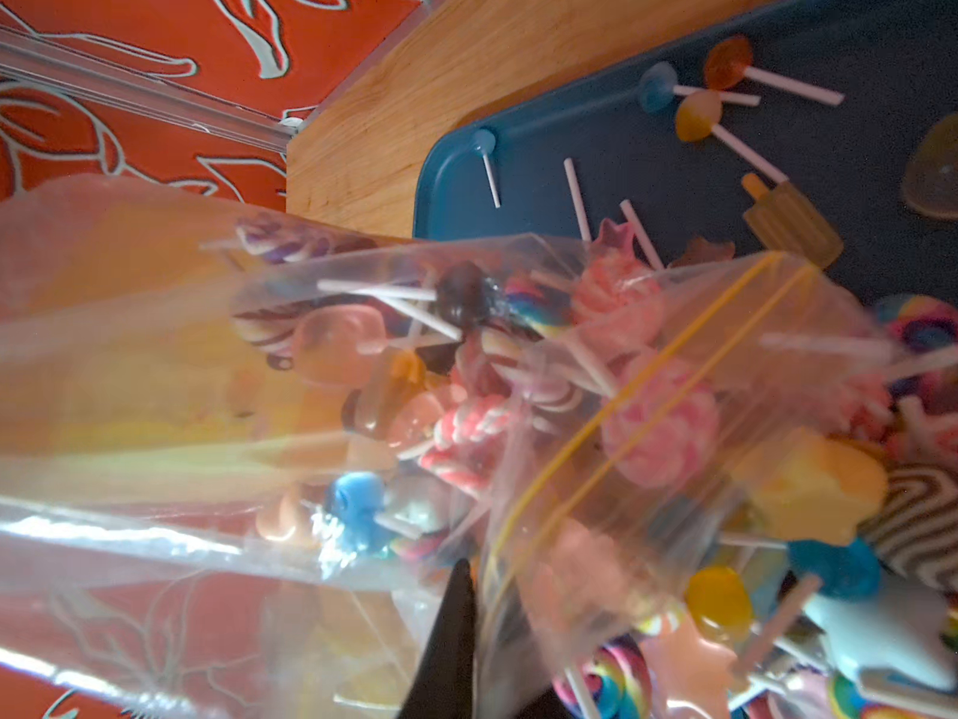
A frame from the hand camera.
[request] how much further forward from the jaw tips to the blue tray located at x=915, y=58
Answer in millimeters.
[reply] The gripper's remaining advance to be level with the blue tray located at x=915, y=58 is 65 mm.
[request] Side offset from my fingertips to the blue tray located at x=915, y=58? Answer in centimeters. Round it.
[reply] The TCP must translate sideways to align with the blue tray located at x=915, y=58, by 11 cm to the right.
